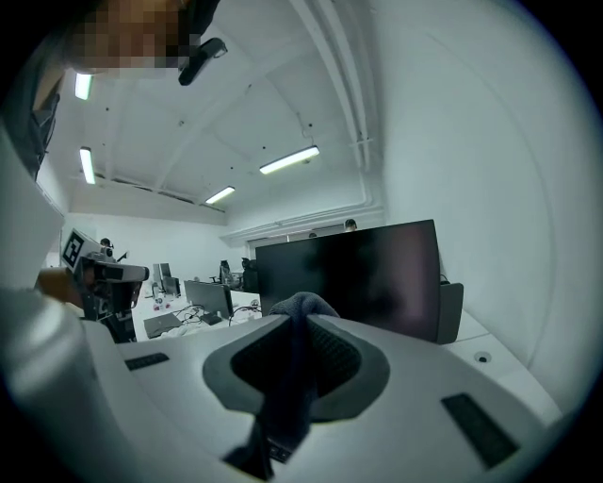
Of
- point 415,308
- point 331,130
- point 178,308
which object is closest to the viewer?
point 415,308

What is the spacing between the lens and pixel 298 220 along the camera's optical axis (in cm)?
356.8

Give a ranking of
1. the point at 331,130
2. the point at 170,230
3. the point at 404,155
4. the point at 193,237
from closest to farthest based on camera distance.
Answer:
the point at 404,155 → the point at 331,130 → the point at 170,230 → the point at 193,237

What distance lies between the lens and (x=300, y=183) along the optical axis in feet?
11.508

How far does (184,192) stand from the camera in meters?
3.447

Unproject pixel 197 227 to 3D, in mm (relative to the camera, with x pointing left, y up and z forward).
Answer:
(3350, 479, 3905)

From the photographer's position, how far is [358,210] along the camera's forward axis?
3.110 metres

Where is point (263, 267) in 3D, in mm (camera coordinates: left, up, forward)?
(154, -96, 540)

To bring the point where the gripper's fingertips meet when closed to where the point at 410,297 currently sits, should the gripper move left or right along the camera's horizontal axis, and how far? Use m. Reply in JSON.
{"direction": "right", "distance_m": 0.298}

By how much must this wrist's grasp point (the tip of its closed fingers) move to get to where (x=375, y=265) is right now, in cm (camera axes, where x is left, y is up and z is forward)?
(-20.9, -1.0, 25.9)

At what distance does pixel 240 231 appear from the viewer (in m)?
4.245

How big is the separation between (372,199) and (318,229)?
1.576 metres

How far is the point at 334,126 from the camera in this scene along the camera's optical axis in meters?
2.107

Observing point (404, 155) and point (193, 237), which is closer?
point (404, 155)

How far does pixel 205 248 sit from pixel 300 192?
134.39 inches

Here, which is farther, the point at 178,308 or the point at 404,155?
the point at 404,155

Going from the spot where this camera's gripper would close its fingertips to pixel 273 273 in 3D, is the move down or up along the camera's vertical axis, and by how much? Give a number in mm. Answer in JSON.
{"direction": "down", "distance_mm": 60}

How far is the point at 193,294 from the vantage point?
3.499 feet

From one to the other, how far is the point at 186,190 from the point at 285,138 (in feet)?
10.761

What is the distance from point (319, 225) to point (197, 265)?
3.804 metres

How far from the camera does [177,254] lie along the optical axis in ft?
10.613

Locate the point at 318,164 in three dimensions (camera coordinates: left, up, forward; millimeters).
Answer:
(-386, 1856, 3105)

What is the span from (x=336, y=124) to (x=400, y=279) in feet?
9.204

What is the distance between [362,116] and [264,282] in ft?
7.544

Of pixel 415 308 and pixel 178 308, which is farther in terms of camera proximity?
pixel 178 308

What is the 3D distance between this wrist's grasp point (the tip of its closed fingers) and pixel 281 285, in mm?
411

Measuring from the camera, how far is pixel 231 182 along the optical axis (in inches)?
136.38
